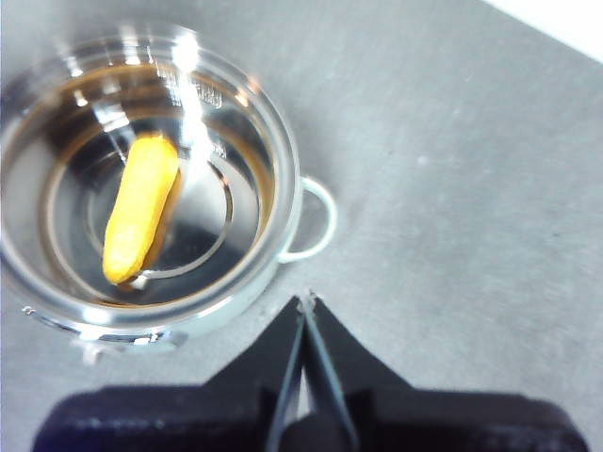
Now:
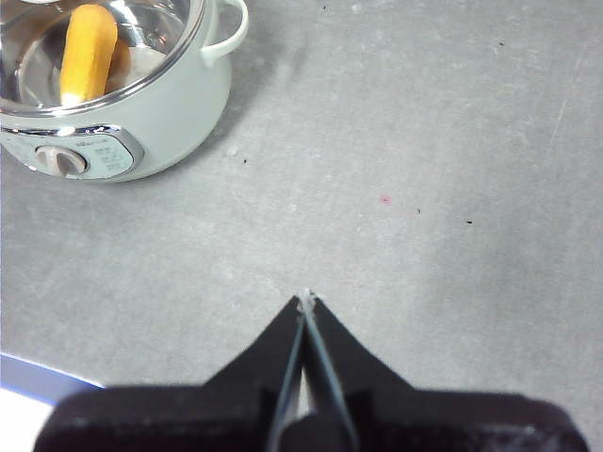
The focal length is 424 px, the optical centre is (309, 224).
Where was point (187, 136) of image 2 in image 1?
[233, 309]
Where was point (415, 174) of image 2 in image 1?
[450, 373]
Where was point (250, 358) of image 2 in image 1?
on the gripper
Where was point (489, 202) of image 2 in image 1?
hidden
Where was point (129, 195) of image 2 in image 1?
hidden
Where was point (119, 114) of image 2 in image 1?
[178, 326]
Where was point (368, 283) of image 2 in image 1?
out of view
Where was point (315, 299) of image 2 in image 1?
on the gripper
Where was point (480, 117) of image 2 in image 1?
[523, 318]
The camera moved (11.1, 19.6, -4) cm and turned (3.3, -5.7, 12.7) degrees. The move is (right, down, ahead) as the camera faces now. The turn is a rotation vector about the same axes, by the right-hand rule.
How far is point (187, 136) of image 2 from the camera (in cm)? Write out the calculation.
In image 1: (233, 309)
Lens distortion: small
Without the rotation = (233, 309) rotated by (-3.3, 5.7, -12.7) degrees = (298, 344)
Disparity in y = 344 − 136 = 208 px
Pixels from centre = 344 − 224 = 120 px
Depth = (focal length × move down − pixels from centre × move ahead) ÷ disparity = (424 × 19.6 − 120 × (-4)) ÷ 208 = (8310.4 − (-480)) ÷ 208 = 8790.4 ÷ 208 = 42.3 cm
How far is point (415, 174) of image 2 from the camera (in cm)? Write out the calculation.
In image 1: (450, 373)
Lens distortion: small
Without the rotation = (450, 373) rotated by (-3.3, 5.7, -12.7) degrees = (536, 366)
Disparity in y = 366 − 174 = 192 px
Pixels from centre = 366 − 224 = 142 px
Depth = (focal length × move down − pixels from centre × move ahead) ÷ disparity = (424 × 19.6 − 142 × (-4)) ÷ 192 = (8310.4 − (-568)) ÷ 192 = 8878.4 ÷ 192 = 46.2 cm
